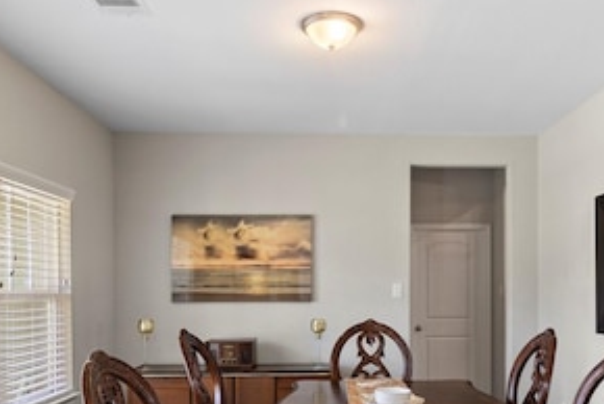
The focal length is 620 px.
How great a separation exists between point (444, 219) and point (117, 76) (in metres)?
3.41

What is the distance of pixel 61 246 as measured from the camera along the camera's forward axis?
423cm

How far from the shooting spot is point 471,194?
19.9ft

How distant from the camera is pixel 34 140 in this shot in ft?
12.7

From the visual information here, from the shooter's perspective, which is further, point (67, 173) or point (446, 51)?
point (67, 173)

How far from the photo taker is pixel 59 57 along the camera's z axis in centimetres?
364

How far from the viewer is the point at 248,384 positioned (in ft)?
14.7

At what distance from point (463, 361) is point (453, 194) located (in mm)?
1641

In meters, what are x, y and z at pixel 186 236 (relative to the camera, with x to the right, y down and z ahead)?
(-0.93, 0.31, 5.14)

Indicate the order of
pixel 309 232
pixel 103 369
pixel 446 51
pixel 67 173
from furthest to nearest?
1. pixel 309 232
2. pixel 67 173
3. pixel 446 51
4. pixel 103 369

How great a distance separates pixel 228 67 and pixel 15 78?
1.16 meters

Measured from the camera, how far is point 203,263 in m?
5.10

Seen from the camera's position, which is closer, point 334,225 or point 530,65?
point 530,65

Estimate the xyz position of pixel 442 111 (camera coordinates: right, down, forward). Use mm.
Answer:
(1025, -630, 4526)

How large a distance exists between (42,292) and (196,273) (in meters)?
1.39

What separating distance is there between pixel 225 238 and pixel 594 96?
2930 mm

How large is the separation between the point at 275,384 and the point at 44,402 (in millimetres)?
1560

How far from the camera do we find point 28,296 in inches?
148

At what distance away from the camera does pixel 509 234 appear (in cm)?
507

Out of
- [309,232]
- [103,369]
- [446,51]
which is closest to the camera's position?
[103,369]

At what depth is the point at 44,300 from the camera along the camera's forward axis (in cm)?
398

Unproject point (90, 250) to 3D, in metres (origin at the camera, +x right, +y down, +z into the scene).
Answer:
(-1.55, 0.39, 4.68)

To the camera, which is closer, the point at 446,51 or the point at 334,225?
the point at 446,51
